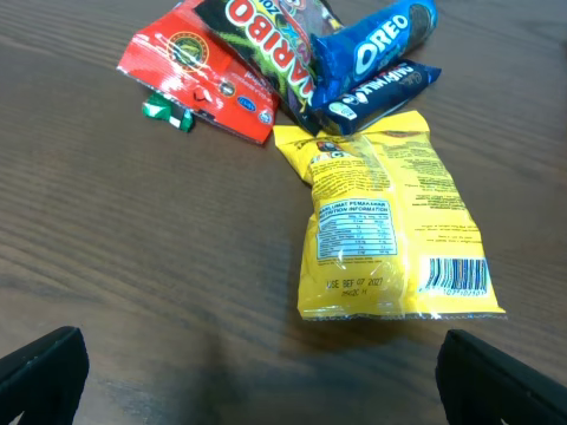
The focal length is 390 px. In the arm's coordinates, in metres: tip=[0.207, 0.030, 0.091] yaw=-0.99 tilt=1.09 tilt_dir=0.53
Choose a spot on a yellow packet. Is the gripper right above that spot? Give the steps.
Yellow packet: at (393, 265)
Going straight down, the gripper lands at: (235, 414)
Gap right in the picture ~ 0.076 m
Gap up in the picture ~ 0.064 m
Picture right, in the arm's axes = (cos(yaw), sin(yaw)) = (cos(-0.99), sin(-0.99)) = (0.549, -0.836)
Picture up, in the arm's axes = (-sin(yaw), cos(yaw)) = (0.836, 0.549)
Move = gap right * picture right + gap up * picture up = 0.076 * (0.549, -0.836) + 0.064 * (0.836, 0.549) = (0.095, -0.028) m
Goal = tip + move = (0.207, 0.030) + (0.095, -0.028) = (0.302, 0.002) m
Length of the move = sqrt(0.095**2 + (-0.028)**2) = 0.099 m
Lined up (within 0.02 m)? 0.099 >= 0.02, so no
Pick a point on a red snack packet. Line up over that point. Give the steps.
Red snack packet: at (176, 59)
Going straight down, the gripper lands at: (235, 414)
Gap right in the picture ~ -0.052 m
Gap up in the picture ~ 0.211 m
Picture right, in the arm's axes = (cos(yaw), sin(yaw)) = (cos(-0.99), sin(-0.99)) = (0.549, -0.836)
Picture up, in the arm's axes = (-sin(yaw), cos(yaw)) = (0.836, 0.549)
Move = gap right * picture right + gap up * picture up = -0.052 * (0.549, -0.836) + 0.211 * (0.836, 0.549) = (0.148, 0.159) m
Goal = tip + move = (0.207, 0.030) + (0.148, 0.159) = (0.355, 0.189) m
Length of the move = sqrt(0.148**2 + 0.159**2) = 0.217 m
Already lined up (within 0.02 m)? 0.217 >= 0.02, so no
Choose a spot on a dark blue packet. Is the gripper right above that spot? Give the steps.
Dark blue packet: at (376, 99)
Going straight down, the gripper lands at: (235, 414)
Gap right in the picture ~ 0.094 m
Gap up in the picture ~ 0.207 m
Picture right, in the arm's axes = (cos(yaw), sin(yaw)) = (cos(-0.99), sin(-0.99)) = (0.549, -0.836)
Picture up, in the arm's axes = (-sin(yaw), cos(yaw)) = (0.836, 0.549)
Move = gap right * picture right + gap up * picture up = 0.094 * (0.549, -0.836) + 0.207 * (0.836, 0.549) = (0.225, 0.035) m
Goal = tip + move = (0.207, 0.030) + (0.225, 0.035) = (0.432, 0.065) m
Length of the move = sqrt(0.225**2 + 0.035**2) = 0.228 m
Lined up (within 0.02 m)? 0.228 >= 0.02, so no
